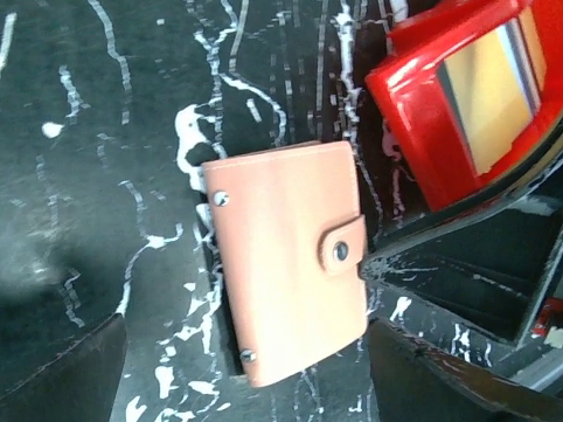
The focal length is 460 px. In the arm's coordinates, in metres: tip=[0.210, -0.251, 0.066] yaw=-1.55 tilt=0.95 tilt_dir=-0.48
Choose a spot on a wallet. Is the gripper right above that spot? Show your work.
Wallet: pixel (290, 230)
Spot straight below the gripper: (168, 303)
Gap right in the picture ≈ 0.051 m
Gap up in the picture ≈ 0.032 m
Picture right, in the arm's axes = (cos(yaw), sin(yaw)) = (cos(-1.55), sin(-1.55)) = (0.021, -1.000)
Picture up, in the arm's axes = (-sin(yaw), cos(yaw)) = (1.000, 0.021)
Move = gap right * picture right + gap up * picture up = 0.051 * (0.021, -1.000) + 0.032 * (1.000, 0.021) = (0.033, -0.050) m
Goal = tip + move = (0.210, -0.251) + (0.033, -0.050) = (0.243, -0.301) m
Length of the move = sqrt(0.033^2 + (-0.050)^2) = 0.060 m
Lined up (within 0.02 m)? 0.060 >= 0.02, so no
